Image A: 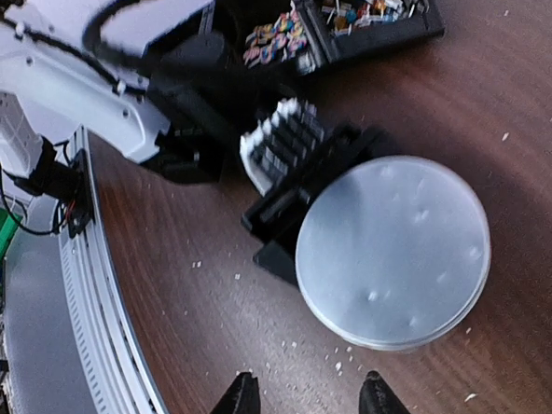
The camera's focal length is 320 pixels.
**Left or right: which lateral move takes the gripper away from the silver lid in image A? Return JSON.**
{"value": "left"}

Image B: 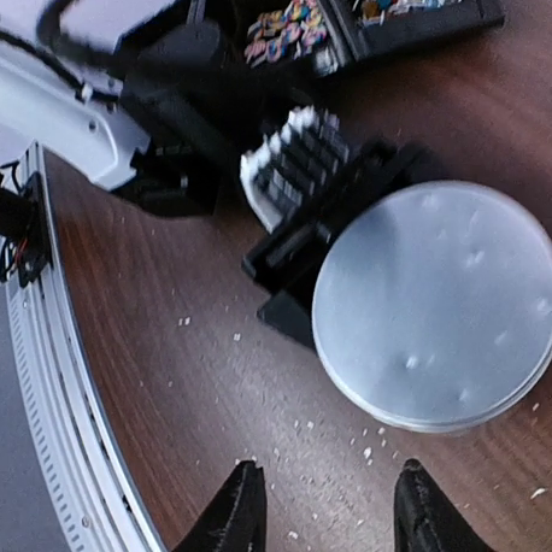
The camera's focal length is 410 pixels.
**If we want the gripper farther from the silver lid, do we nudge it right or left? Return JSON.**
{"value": "left"}

